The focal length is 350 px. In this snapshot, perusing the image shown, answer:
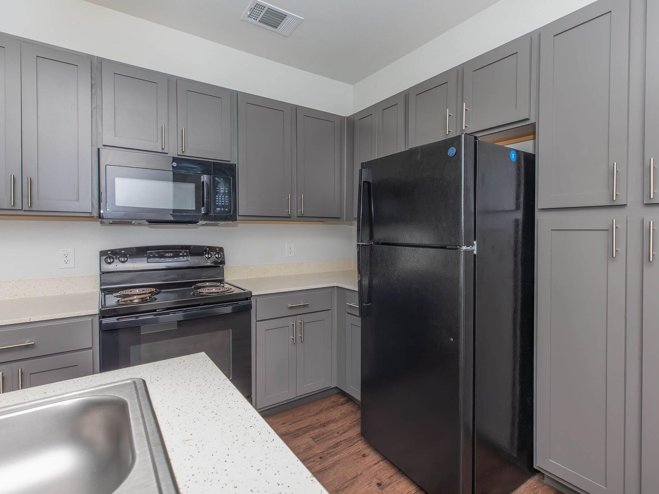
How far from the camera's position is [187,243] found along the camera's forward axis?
2.56 m

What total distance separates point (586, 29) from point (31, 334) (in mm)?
2780

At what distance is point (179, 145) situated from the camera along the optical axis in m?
2.22

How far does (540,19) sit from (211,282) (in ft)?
8.36

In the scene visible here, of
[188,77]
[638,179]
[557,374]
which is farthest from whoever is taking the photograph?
[188,77]

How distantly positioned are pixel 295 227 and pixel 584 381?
2.25 metres

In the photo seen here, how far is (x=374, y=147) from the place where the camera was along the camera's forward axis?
2659 mm

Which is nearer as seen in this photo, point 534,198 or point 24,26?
point 534,198

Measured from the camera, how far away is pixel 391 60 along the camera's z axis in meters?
2.80

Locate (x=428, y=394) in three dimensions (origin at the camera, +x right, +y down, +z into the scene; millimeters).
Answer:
(460, 680, 1602)

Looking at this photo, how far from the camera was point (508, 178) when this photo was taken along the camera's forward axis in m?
1.58

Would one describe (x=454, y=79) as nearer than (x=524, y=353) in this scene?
No

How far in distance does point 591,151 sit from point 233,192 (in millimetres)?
1967

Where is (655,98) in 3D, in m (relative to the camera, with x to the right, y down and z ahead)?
(1.22, -0.56, 1.26)

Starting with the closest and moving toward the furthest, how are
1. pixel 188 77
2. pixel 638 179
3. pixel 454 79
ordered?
pixel 638 179 → pixel 454 79 → pixel 188 77

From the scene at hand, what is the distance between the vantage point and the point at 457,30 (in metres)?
2.30

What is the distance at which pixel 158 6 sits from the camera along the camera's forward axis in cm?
222

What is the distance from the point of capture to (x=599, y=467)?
1.44 m

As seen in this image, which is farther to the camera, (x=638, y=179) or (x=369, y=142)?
(x=369, y=142)

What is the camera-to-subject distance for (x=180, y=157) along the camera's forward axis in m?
2.21

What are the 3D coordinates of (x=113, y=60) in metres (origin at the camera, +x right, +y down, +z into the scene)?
(-1.25, -1.08, 2.11)

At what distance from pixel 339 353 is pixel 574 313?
1561mm

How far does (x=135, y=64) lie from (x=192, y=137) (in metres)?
0.66
